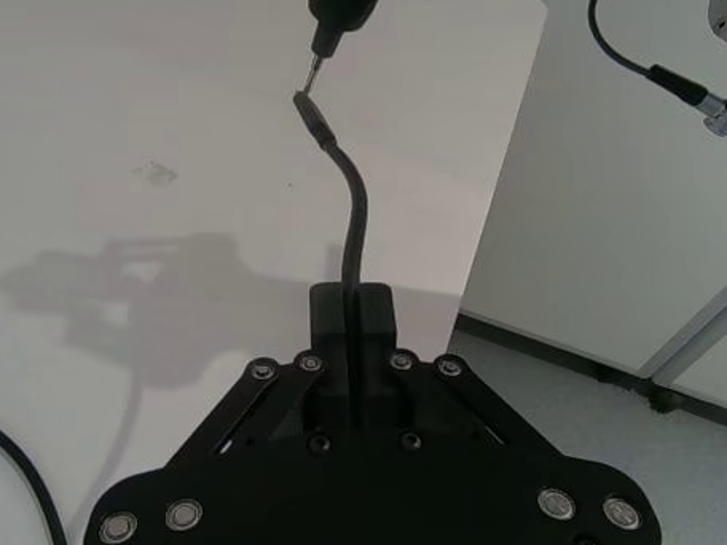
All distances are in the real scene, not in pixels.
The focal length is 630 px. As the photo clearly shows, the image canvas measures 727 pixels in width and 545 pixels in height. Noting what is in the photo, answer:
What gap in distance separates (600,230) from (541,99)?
272 mm

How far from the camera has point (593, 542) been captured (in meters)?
0.10

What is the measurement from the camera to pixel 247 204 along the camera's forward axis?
15.82 inches

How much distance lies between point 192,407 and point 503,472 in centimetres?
22.7

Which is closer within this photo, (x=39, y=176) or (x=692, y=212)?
(x=39, y=176)

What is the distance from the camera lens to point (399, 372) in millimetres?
148

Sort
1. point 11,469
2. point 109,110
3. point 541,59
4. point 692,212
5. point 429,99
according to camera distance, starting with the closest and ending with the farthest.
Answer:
point 11,469, point 109,110, point 429,99, point 541,59, point 692,212

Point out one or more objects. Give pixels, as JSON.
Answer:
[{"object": "raised plug", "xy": [310, 110]}]

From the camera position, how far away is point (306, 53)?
1.735 feet

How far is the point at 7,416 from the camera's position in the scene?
282 mm

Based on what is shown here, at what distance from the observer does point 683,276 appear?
3.607 feet

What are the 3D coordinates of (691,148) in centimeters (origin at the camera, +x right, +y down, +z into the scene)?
(47.2, -17.8, 92.2)

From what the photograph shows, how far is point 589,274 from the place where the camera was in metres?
1.16

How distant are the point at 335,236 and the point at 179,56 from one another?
216 mm

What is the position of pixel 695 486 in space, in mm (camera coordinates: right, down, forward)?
(655, 423, 1270)

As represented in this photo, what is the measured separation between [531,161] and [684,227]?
10.46 inches

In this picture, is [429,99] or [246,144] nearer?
[246,144]

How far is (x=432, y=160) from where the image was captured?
0.47 m
